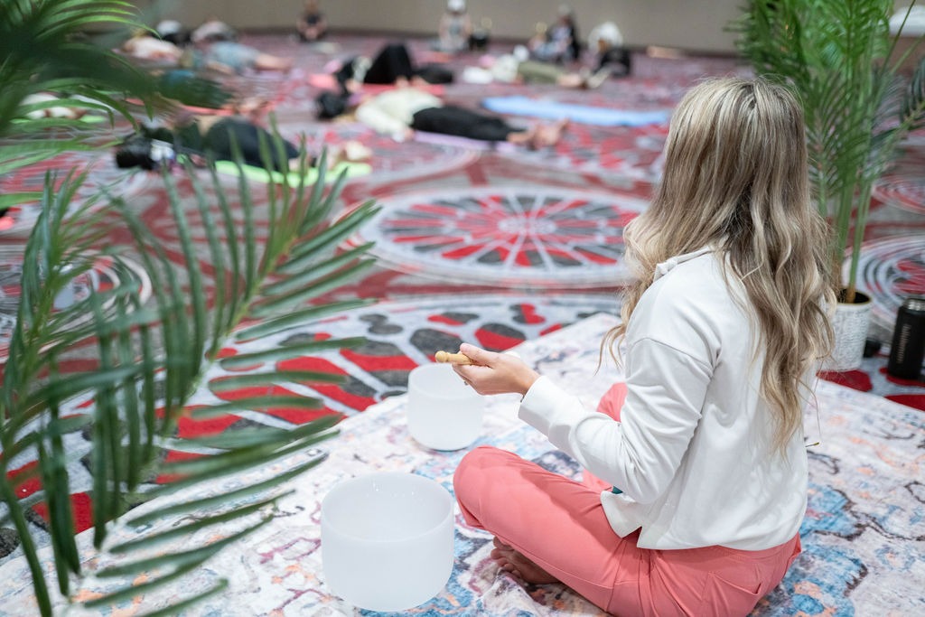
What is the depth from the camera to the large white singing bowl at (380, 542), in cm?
138.7
